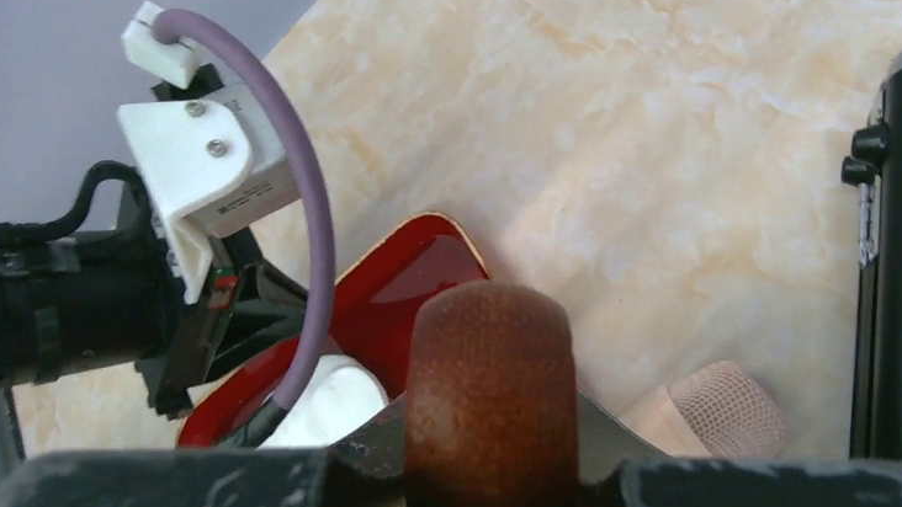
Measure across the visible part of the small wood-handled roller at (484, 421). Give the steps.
Real span: about 2.0 cm
Opposite edges: (405, 423), (575, 419)
Apparent span = sqrt((575 - 405)^2 + (423 - 419)^2) = 170 px
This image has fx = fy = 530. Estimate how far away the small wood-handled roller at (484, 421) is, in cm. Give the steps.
Depth = focal length * real span / apparent span = 530 * 2.0 / 170 = 6.2 cm
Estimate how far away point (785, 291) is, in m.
0.241
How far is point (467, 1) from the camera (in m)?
0.355
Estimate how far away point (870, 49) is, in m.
0.250
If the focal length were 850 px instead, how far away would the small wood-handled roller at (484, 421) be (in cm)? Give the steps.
Depth = focal length * real span / apparent span = 850 * 2.0 / 170 = 10.0 cm
